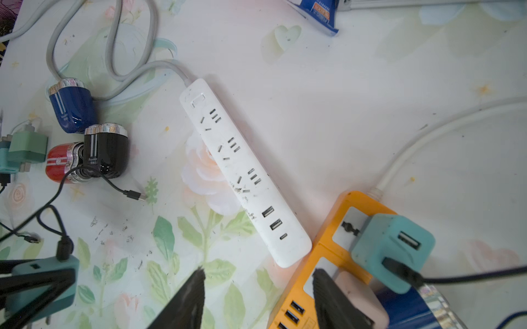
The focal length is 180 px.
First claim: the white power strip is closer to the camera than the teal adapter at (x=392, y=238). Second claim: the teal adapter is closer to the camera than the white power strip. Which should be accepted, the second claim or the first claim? the second claim
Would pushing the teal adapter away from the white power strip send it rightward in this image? yes
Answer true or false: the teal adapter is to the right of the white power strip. true
